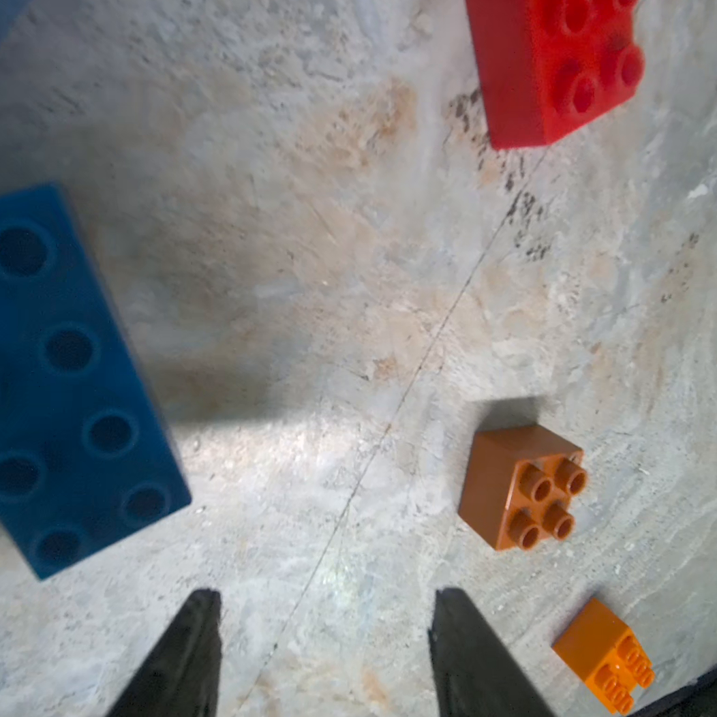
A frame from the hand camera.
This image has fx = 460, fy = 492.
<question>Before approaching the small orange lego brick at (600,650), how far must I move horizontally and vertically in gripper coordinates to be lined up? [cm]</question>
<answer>12.6 cm right, 12.4 cm down</answer>
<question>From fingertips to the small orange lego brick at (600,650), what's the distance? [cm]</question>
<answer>18.9 cm</answer>
